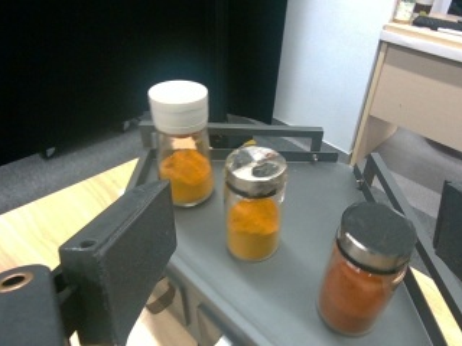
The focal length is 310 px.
width (the metal-capped spice jar near column 254, row 167) - 5.2 cm.
viewer distance to the metal-capped spice jar near column 254, row 167 - 27.1 cm.
